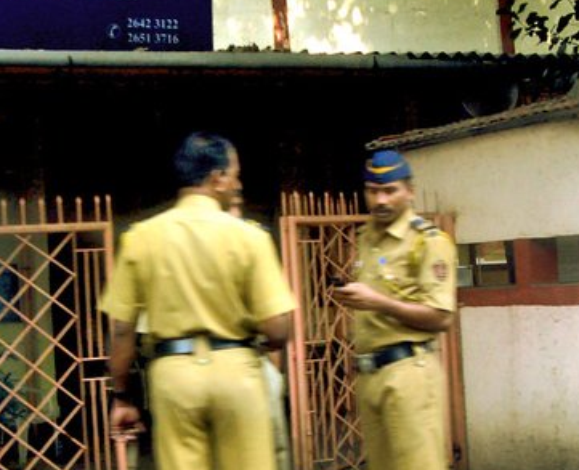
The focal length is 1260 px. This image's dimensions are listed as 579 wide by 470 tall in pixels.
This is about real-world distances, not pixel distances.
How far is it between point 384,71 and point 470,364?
13.9 feet

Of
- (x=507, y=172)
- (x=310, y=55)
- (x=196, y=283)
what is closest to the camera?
(x=196, y=283)

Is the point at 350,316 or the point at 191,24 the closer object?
the point at 350,316

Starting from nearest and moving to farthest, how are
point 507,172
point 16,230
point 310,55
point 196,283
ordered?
1. point 196,283
2. point 16,230
3. point 507,172
4. point 310,55

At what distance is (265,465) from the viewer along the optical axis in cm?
421

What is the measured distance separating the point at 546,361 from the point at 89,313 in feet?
8.48

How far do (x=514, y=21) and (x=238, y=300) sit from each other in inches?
351

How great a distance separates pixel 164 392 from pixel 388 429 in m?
0.95

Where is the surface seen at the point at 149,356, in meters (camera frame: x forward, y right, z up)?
(4.28, -0.48, -0.42)

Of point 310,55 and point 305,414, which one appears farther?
point 310,55

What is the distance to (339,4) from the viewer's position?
1205 centimetres

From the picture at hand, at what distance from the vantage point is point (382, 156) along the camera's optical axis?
4756 millimetres

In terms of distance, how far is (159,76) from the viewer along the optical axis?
10.8 meters

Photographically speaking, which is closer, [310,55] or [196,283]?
[196,283]

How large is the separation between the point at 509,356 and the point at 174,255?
3702 mm

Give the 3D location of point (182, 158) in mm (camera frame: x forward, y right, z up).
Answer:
(4338, -371, 265)

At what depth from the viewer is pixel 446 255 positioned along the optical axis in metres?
4.69

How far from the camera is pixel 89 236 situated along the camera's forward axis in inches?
451

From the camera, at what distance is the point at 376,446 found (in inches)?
187

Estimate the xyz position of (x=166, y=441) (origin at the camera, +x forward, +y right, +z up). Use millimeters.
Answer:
(4143, -407, -681)

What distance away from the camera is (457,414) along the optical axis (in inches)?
299

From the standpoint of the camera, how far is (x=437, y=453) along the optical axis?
458 centimetres

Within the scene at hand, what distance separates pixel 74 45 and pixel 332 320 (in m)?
4.20
